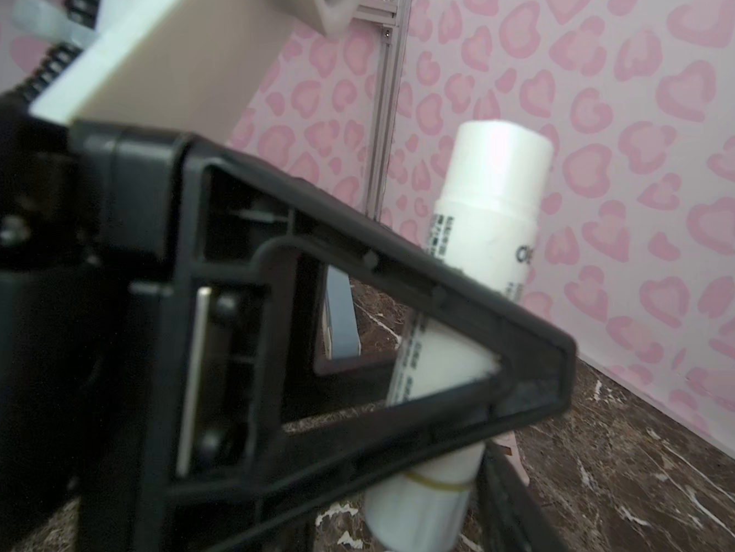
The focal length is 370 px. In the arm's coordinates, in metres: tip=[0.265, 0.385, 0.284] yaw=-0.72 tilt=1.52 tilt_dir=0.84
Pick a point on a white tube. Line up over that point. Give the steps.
White tube: pixel (483, 232)
Spot straight below the gripper: (393, 436)
Error right in the picture ≈ 0.012 m
Error up in the picture ≈ 0.011 m
Picture right, in the arm's axes = (cos(yaw), sin(yaw)) = (cos(-0.72), sin(-0.72)) = (0.752, -0.659)
Picture up, in the arm's axes = (-sin(yaw), cos(yaw)) = (0.659, 0.752)
Move = error right · picture right + error up · picture up = 0.012 · (0.752, -0.659) + 0.011 · (0.659, 0.752) = (0.016, 0.000) m
Goal = tip + move = (0.265, 0.385) + (0.016, 0.000) = (0.281, 0.385) m
Distance to move = √(0.016² + 0.000²) = 0.016 m
Lined up before the move (within 0.02 m)? 0.016 < 0.02, so yes
